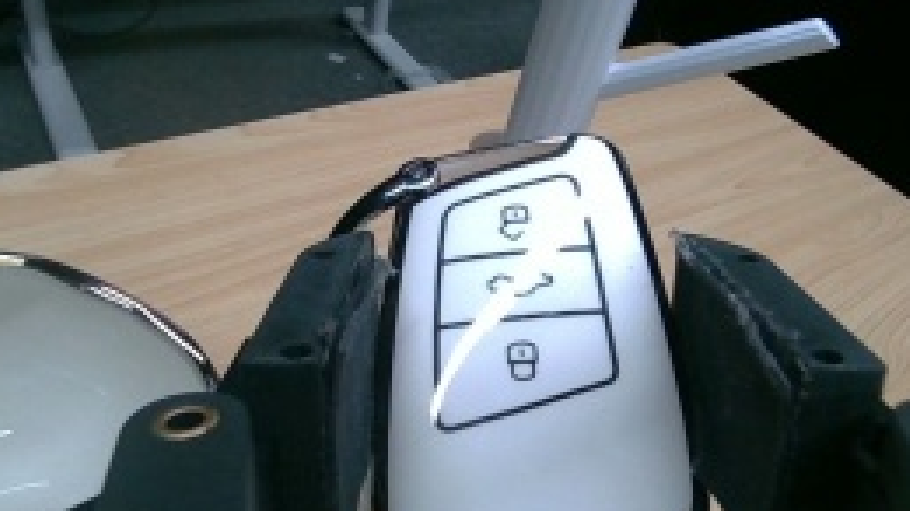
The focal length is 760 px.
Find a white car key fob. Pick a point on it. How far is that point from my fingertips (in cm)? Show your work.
Where the fingertips would meet: pixel (516, 302), depth ≈ 11.4 cm
White car key fob: pixel (540, 498), depth ≈ 8.5 cm
Ahead = object depth - fingertip depth = 8.5 - 11.4 = -2.9 cm
Right of the fingertips ≈ 0.0 cm
Down from the fingertips ≈ 2.0 cm
Total distance = √(ahead² + right² + down²) = √((-2.9)² + 0.0² + 2.0²) = 3.5 cm
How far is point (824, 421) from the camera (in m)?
0.070
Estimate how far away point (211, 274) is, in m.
0.369
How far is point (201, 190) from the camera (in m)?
0.411
